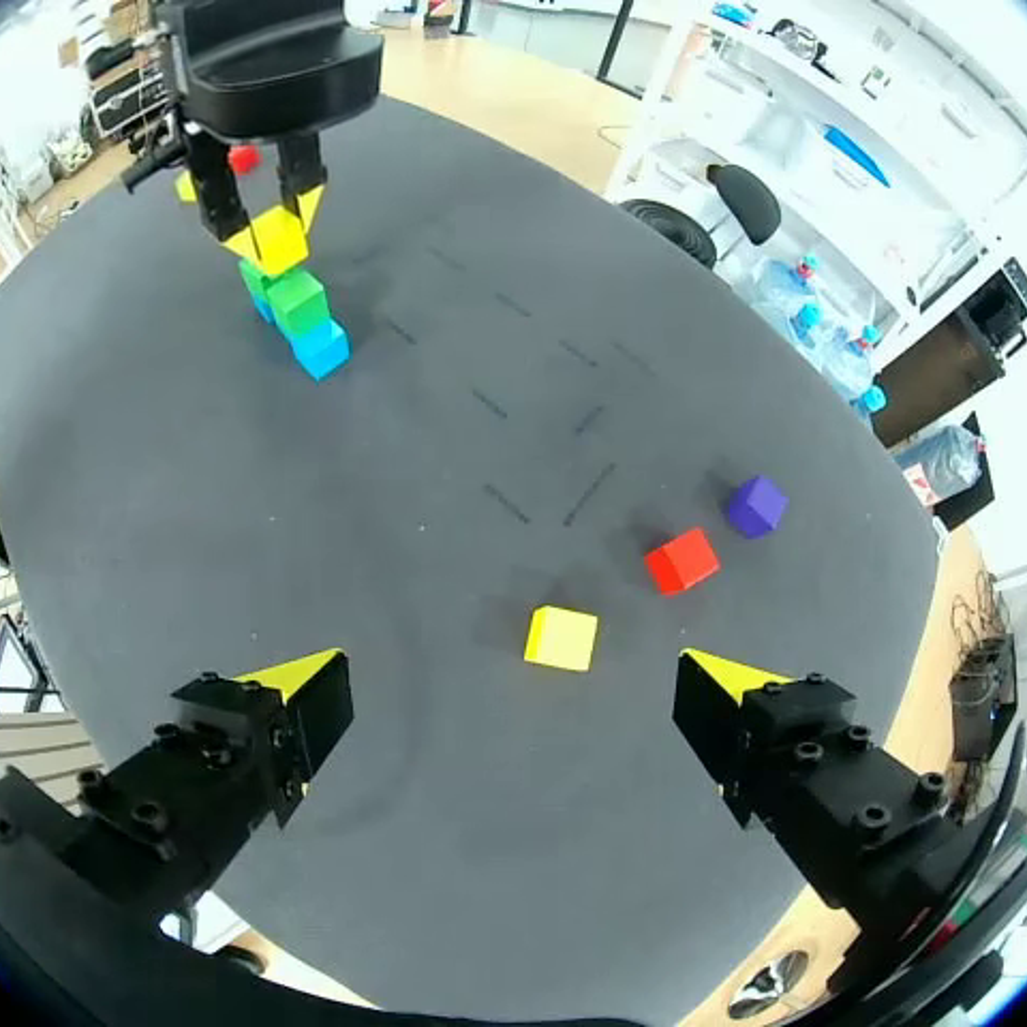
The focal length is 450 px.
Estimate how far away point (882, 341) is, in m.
1.037
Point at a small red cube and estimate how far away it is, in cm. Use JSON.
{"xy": [679, 565], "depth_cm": 25.7}
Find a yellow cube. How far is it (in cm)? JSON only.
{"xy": [561, 640], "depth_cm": 23.1}
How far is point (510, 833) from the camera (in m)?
0.216
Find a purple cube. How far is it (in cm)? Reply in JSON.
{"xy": [756, 508], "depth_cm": 28.2}
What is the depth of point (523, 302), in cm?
34.1
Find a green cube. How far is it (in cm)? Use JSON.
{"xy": [298, 304], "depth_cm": 23.4}
